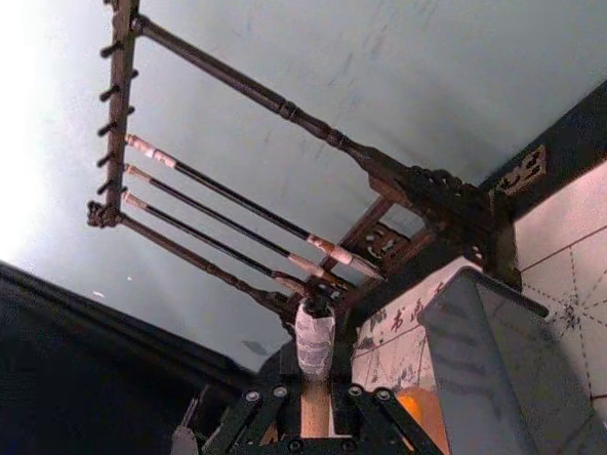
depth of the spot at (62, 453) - 89.0cm
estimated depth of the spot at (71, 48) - 46.0cm
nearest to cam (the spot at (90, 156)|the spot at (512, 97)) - The spot at (512, 97)
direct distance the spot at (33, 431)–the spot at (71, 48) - 86.6cm
